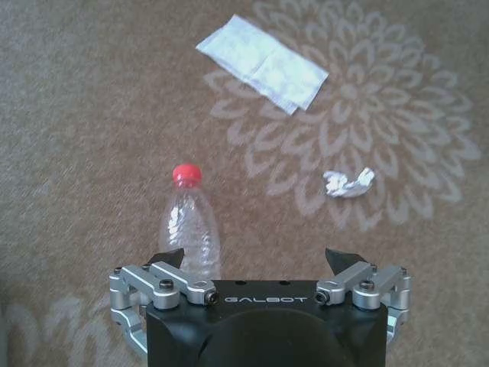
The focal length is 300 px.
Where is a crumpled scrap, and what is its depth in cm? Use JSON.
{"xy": [348, 183], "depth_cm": 39.7}
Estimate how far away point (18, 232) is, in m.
0.33
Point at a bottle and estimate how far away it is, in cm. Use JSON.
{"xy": [190, 227], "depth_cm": 31.4}
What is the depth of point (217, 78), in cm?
44.9
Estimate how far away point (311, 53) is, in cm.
49.8
